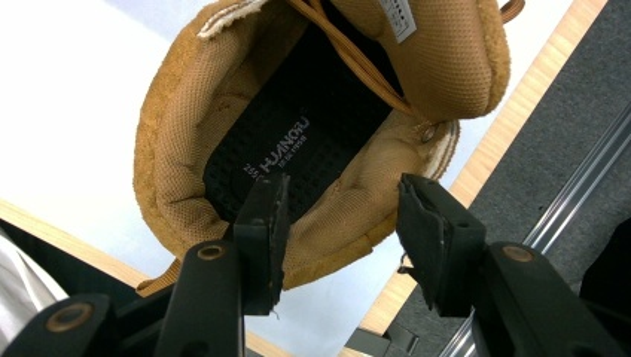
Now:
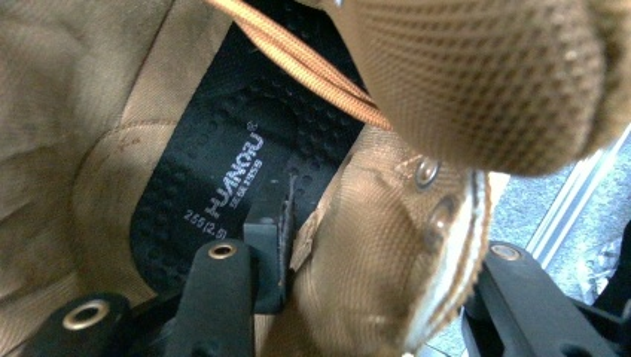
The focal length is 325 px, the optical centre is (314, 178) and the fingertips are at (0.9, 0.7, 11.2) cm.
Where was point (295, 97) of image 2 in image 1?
[335, 96]
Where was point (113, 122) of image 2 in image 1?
[221, 90]
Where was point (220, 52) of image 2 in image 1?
[288, 57]
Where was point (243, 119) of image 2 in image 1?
[297, 105]
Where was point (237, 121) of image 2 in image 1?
[292, 106]
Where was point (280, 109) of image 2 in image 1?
[324, 103]
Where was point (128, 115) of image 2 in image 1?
[228, 87]
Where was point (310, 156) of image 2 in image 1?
[340, 139]
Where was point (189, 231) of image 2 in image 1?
[245, 179]
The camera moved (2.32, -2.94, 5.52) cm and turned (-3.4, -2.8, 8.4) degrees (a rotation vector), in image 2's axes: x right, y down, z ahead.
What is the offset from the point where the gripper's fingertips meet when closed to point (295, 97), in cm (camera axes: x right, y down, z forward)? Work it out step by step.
Same point in image 1: (335, 96)
Lens distortion: small
With the camera's turn undone = (335, 96) rotated by (3.4, 2.8, -8.4) degrees = (338, 71)
Parallax in x = 338 − 295 = 43 px
Pixels from centre = 338 − 314 = 24 px
Depth = (focal length × move right − pixels from centre × move ahead) ÷ parallax = (325 × 2.32 − 24 × 5.52) ÷ 43 = (754 − 132.48) ÷ 43 = 621.52 ÷ 43 = 14.5 cm
Right of the camera = (x − centre x) × depth ÷ focal length = (295 − 314) × 14.5 ÷ 325 = -0.8 cm
Down from the camera = (y − centre y) × depth ÷ focal length = (97 − 178) × 14.5 ÷ 325 = -3.6 cm
From the fingertips = (right, down, depth) − fingertips = (-0.8, -3.6, 14.5) − (0.9, 0.7, 11.2) = (-1.7, -4.3, 3.3) cm
Would closing now pinch that exact spot? no
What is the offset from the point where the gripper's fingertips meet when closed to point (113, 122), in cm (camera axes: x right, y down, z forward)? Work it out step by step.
Same point in image 1: (221, 90)
Lens distortion: small
With the camera's turn undone = (221, 90) rotated by (3.4, 2.8, -8.4) degrees = (223, 84)
Parallax in x = 223 − 113 = 110 px
Pixels from centre = 223 − 314 = -91 px
Depth = (focal length × move right − pixels from centre × move ahead) ÷ parallax = (325 × 2.32 − (-91) × 5.52) ÷ 110 = (754 − (-502.32)) ÷ 110 = 1256.32 ÷ 110 = 11.4 cm
Right of the camera = (x − centre x) × depth ÷ focal length = (113 − 314) × 11.4 ÷ 325 = -7.1 cm
Down from the camera = (y − centre y) × depth ÷ focal length = (122 − 178) × 11.4 ÷ 325 = -2.0 cm
From the fingertips = (right, down, depth) − fingertips = (-7.1, -2.0, 11.4) − (0.9, 0.7, 11.2) = (-8.0, -2.7, 0.2) cm
Would closing now pinch that exact spot? no
